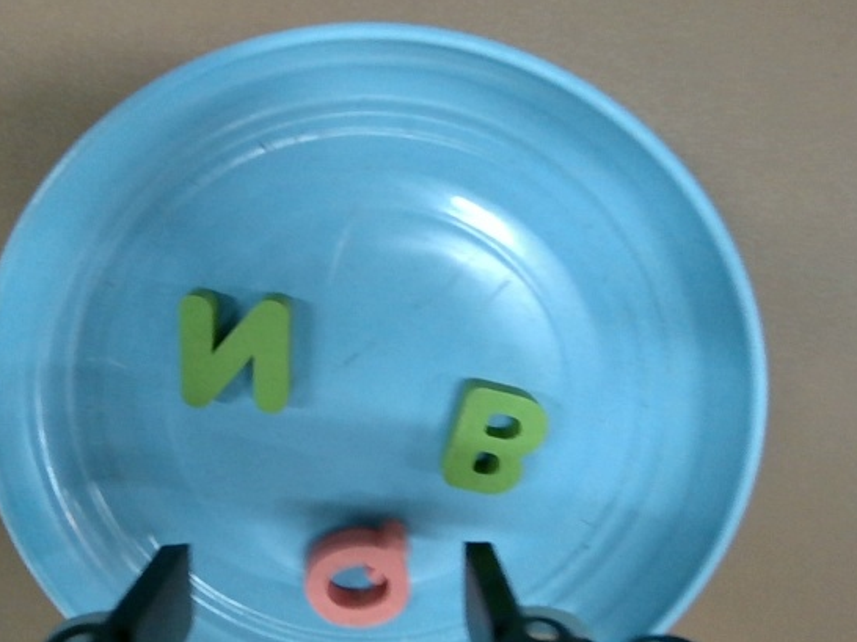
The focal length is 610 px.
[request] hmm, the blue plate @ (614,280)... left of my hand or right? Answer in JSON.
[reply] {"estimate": "right"}
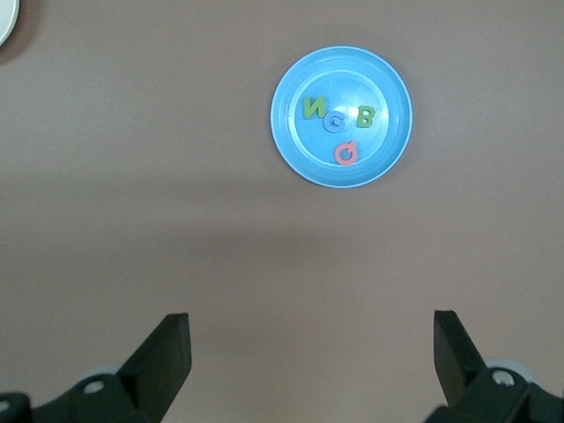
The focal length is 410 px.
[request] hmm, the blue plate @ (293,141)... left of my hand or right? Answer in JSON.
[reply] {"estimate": "left"}
